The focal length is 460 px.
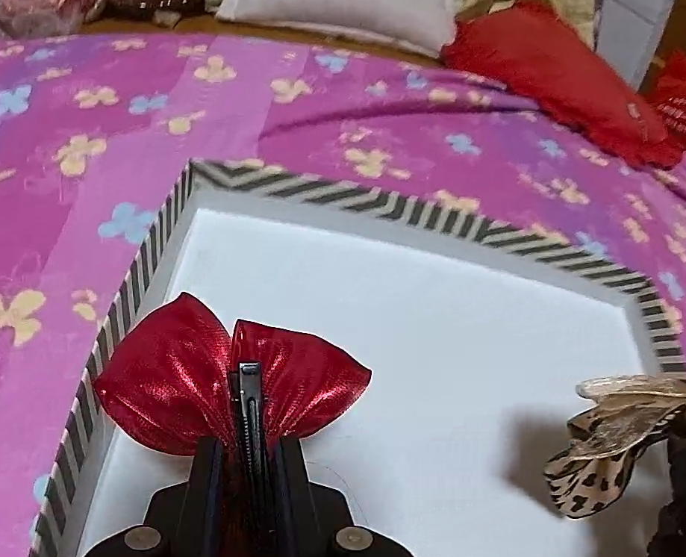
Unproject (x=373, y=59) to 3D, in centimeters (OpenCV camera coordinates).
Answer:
(4.7, -26.4, 51.2)

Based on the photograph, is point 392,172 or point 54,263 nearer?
point 54,263

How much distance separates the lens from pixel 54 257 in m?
0.219

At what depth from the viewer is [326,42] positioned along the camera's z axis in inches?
26.10

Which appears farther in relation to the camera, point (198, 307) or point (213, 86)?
point (213, 86)

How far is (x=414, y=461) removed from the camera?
7.51 inches

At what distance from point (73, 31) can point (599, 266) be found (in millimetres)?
713

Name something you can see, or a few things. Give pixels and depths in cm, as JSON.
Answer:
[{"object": "white floor", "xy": [399, 316], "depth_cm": 24.5}, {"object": "striped box", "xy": [429, 204], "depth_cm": 26.2}, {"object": "red bow clip", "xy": [219, 386], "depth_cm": 12.1}]

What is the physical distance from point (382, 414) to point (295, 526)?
13.0 centimetres

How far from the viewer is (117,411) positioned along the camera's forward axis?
11.8 centimetres

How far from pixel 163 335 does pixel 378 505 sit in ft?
0.370

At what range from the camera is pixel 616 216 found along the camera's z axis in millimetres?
423

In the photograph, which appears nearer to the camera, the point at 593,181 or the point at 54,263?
the point at 54,263

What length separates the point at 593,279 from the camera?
0.955 ft

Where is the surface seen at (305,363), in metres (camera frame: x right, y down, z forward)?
(-0.011, 0.025, 0.134)

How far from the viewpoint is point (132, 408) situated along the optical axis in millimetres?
118

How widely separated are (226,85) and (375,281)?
0.259 m

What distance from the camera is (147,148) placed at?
282 mm
